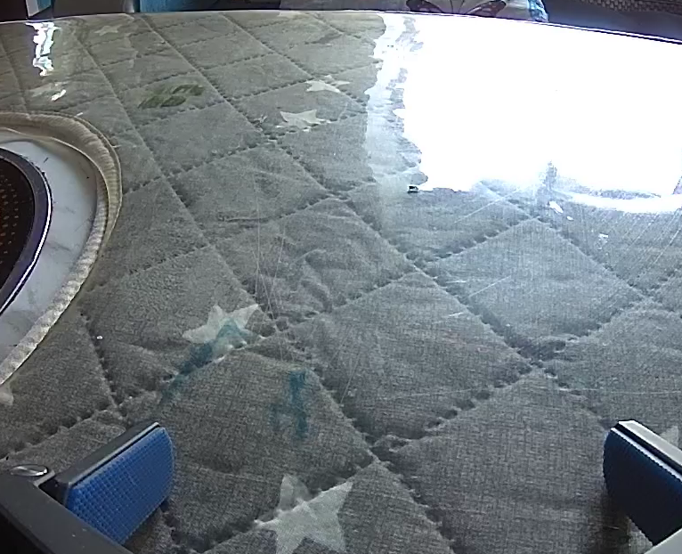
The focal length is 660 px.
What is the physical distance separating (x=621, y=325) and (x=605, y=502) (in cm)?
6.6

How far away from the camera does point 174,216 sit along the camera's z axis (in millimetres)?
248

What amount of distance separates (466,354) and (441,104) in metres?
0.172

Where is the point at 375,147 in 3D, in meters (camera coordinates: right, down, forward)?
(0.015, -0.056, 0.283)

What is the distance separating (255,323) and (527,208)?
113 mm

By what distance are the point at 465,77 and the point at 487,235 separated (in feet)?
0.497

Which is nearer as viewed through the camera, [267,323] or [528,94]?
[267,323]

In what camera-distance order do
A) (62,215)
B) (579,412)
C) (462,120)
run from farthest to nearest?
(462,120), (62,215), (579,412)

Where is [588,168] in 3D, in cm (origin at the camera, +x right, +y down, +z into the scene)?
(10.5, -4.6, 26.6)

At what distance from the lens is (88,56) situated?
411 millimetres

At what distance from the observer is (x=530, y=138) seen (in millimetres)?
287

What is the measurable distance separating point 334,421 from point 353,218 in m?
0.094

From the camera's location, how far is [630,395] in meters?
0.167

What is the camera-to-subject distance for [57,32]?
469 millimetres

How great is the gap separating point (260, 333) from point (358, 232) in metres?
0.059

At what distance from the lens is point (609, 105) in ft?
1.038

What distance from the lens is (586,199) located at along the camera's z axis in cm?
24.7

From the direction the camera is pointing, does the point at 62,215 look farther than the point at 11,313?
Yes

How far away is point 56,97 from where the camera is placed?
359 mm

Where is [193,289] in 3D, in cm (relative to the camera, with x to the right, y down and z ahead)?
(-4.8, 0.4, 21.3)

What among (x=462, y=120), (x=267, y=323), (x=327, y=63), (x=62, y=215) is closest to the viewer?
(x=267, y=323)

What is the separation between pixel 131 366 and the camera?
7.30 inches

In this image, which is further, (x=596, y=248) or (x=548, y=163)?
(x=548, y=163)
